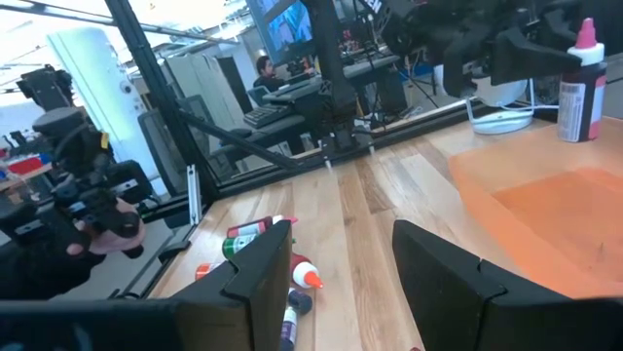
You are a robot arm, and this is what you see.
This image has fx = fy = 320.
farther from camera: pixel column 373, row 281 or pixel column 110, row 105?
Of the pair pixel column 373, row 281 and pixel column 110, row 105, the one farther out is pixel column 110, row 105.
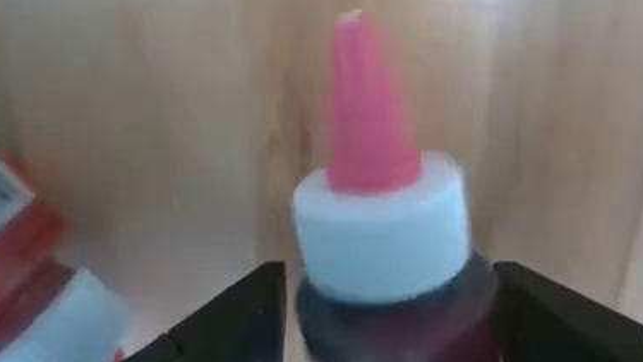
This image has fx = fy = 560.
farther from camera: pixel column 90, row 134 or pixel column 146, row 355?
Of the pair pixel column 90, row 134 and pixel column 146, row 355, the one farther out is pixel column 90, row 134.
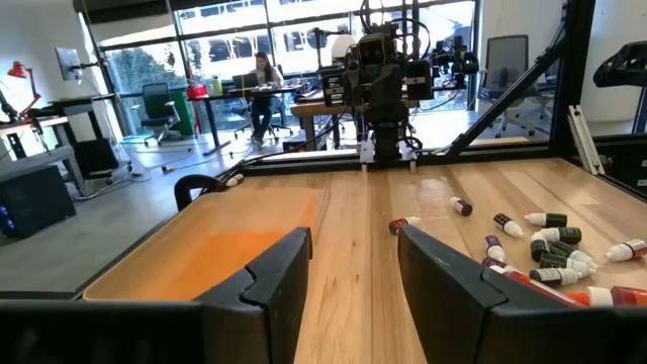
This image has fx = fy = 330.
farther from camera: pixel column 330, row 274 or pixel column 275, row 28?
Of the pair pixel column 330, row 274 and pixel column 275, row 28, the one farther out is pixel column 275, row 28.
